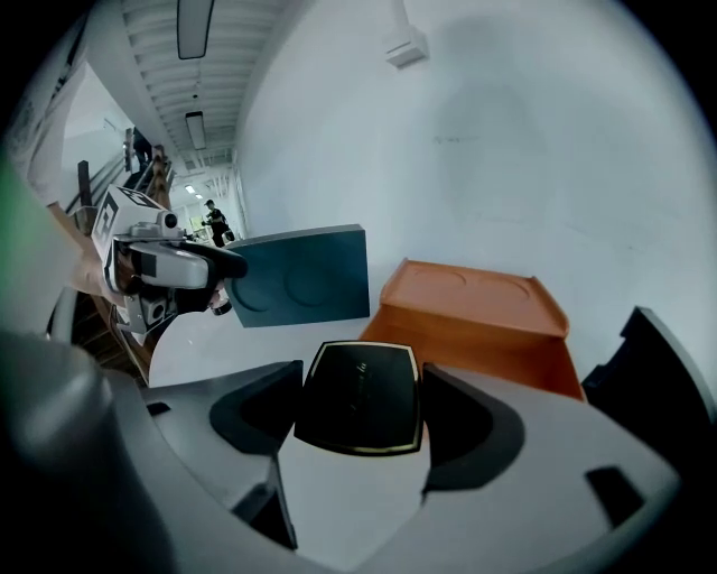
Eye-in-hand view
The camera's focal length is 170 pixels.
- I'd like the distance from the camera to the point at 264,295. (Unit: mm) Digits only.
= 250
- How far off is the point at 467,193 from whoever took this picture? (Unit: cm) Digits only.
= 27.2
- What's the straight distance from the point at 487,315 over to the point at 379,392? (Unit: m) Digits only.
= 0.161
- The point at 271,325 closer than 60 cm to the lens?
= Yes
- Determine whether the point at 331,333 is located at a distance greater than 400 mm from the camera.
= No
